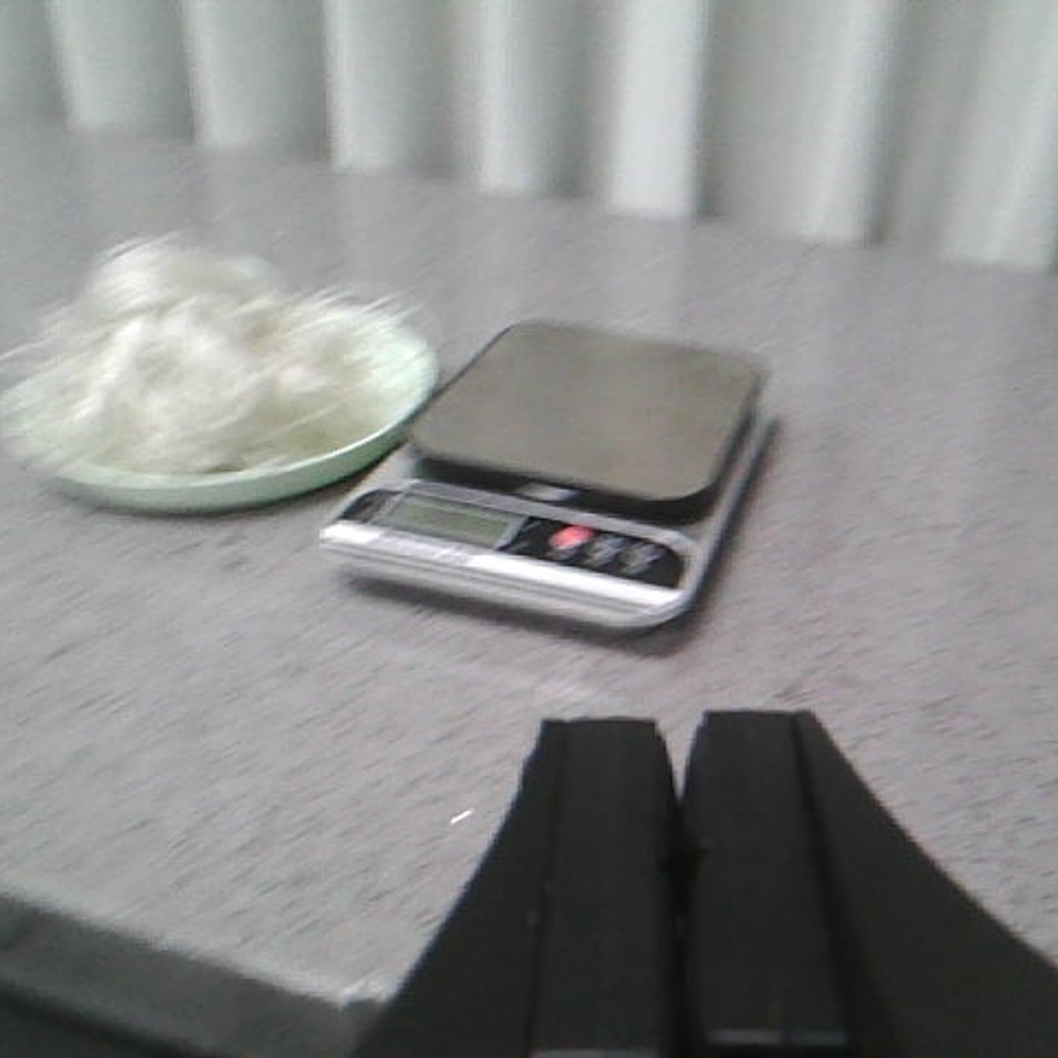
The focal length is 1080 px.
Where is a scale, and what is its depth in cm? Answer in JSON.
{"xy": [569, 479], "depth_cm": 43.4}
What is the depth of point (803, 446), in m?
0.540
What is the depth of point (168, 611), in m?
0.409
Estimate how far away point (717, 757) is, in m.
0.101
